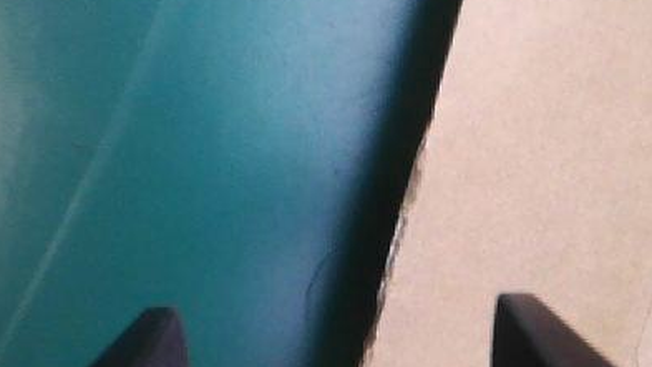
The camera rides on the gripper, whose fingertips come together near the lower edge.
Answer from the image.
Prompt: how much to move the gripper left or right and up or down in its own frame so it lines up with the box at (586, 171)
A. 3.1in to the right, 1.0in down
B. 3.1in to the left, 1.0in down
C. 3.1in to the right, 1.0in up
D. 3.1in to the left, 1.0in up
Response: A

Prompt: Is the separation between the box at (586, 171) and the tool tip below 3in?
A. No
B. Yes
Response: A

